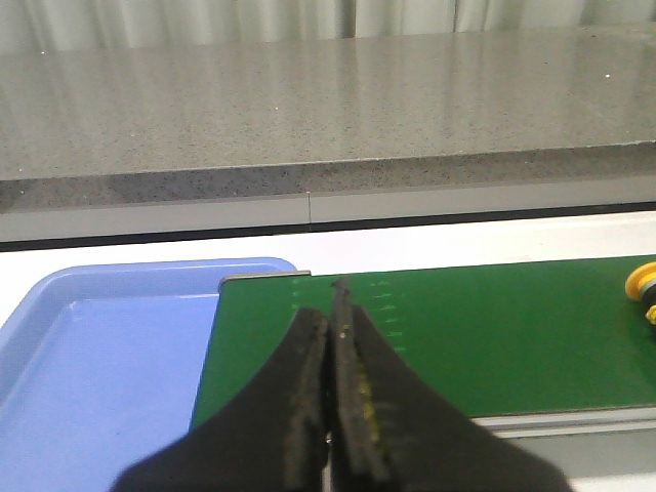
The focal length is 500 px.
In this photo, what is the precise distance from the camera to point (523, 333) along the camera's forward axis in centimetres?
36.4

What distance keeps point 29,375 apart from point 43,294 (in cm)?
8.5

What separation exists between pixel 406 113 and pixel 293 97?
18.5 cm

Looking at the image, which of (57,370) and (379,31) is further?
(379,31)

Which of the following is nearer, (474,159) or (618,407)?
(618,407)

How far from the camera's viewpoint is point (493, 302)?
393 millimetres

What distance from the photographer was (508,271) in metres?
0.424

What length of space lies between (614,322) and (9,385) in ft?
1.578

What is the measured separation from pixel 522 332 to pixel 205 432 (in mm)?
340

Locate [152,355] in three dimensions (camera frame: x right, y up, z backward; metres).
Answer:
(-0.159, -0.119, -0.455)

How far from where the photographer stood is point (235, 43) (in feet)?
3.599

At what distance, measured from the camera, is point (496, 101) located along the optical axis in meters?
0.696

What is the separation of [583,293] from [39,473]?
1.396 feet

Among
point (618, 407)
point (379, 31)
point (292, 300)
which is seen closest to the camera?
point (618, 407)

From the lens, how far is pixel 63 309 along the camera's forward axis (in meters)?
0.510

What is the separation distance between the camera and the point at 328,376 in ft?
0.329

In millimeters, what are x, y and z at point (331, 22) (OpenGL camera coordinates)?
(6, 419, -1053)

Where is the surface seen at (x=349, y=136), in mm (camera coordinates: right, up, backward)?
(25, 107, -625)

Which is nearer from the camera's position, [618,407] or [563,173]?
[618,407]

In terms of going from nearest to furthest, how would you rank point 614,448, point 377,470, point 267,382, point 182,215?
1. point 377,470
2. point 267,382
3. point 614,448
4. point 182,215

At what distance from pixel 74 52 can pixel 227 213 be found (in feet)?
2.361

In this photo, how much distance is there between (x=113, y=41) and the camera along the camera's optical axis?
1.077m

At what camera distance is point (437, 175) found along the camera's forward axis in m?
0.581
